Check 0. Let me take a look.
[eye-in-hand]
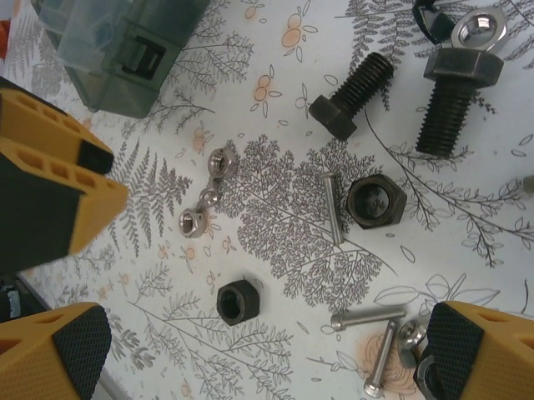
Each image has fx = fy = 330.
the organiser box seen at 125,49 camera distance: 225 mm
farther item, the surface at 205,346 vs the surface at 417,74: The surface at 205,346
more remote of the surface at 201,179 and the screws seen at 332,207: The surface at 201,179
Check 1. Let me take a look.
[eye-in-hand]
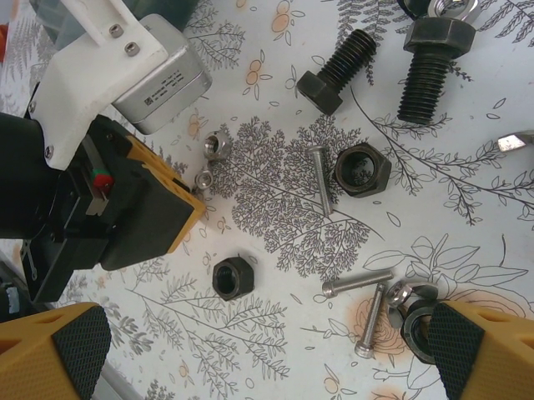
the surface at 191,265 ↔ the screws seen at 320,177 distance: 120 mm
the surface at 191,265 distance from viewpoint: 237 mm
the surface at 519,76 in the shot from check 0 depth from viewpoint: 128 mm
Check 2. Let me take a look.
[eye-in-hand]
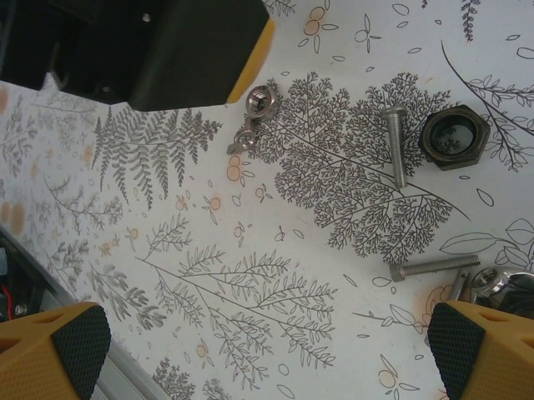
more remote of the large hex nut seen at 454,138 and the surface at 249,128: The surface at 249,128
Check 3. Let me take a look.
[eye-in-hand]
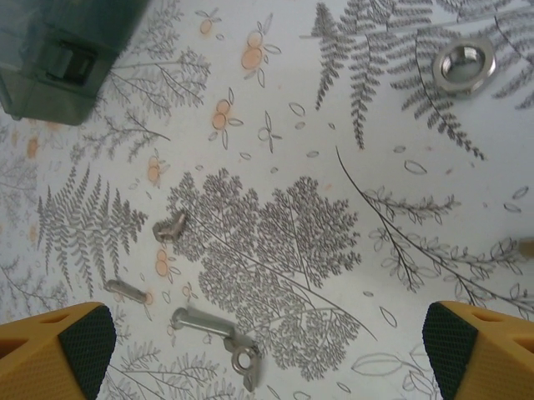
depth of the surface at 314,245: 148 mm
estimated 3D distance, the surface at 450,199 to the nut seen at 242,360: 124 mm
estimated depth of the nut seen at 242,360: 167 mm
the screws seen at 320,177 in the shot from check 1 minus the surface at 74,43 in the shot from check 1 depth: 35 mm
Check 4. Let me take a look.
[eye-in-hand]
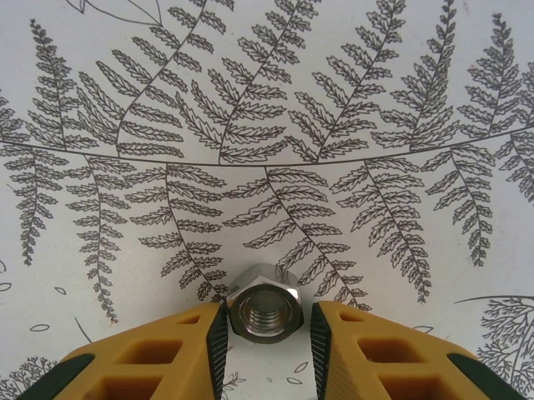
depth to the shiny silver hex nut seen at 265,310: 91 mm
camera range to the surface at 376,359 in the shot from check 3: 131 mm
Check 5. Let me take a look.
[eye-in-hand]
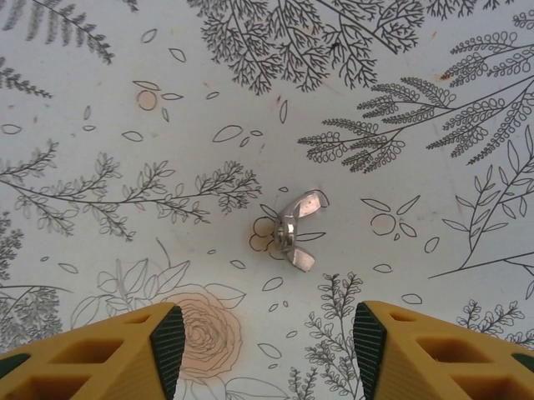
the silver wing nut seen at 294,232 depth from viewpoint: 107 mm
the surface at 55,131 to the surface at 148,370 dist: 101 mm
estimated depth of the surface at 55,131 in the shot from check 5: 125 mm
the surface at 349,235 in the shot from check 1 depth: 168 mm
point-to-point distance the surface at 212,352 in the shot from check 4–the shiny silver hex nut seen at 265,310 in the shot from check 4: 21 mm
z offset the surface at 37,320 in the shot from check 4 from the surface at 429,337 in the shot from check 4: 25 mm
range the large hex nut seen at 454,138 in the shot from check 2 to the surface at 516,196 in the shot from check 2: 33 mm
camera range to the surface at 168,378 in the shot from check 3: 197 mm
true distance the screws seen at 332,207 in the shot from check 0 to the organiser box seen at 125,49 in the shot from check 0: 179 mm
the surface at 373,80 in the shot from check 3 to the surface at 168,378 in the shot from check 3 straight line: 198 mm
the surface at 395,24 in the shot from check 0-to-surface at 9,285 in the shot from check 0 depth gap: 266 mm
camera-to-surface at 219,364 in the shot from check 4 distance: 83 mm
